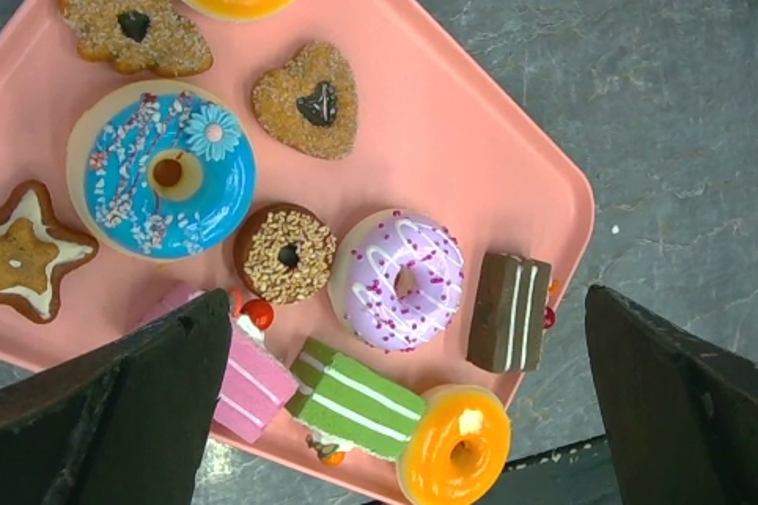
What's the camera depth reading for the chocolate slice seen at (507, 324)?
34.1 centimeters.
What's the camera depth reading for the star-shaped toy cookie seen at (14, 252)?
21.3 centimeters.
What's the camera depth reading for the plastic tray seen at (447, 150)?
33.3 centimeters.
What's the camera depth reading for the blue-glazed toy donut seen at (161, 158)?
23.8 centimeters.
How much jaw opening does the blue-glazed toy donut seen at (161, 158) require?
6.6 centimeters.
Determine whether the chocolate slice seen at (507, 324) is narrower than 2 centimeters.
No.
